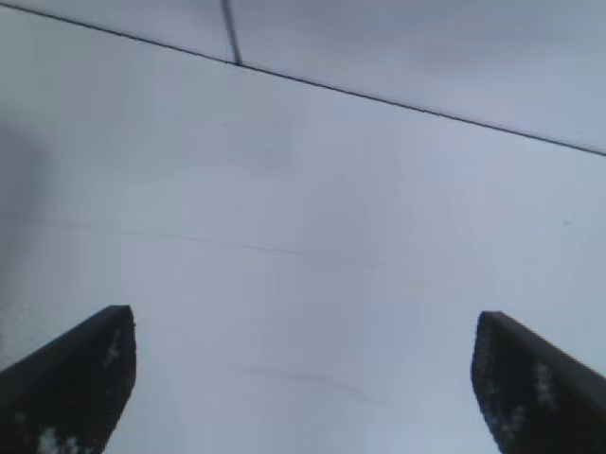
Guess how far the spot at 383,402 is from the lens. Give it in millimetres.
That's 274 millimetres.

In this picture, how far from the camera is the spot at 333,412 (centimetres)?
About 27 centimetres from the camera.

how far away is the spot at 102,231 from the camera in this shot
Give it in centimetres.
It's about 28 centimetres away.

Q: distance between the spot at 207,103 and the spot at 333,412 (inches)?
Roughly 8 inches.

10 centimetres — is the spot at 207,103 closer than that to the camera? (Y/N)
N

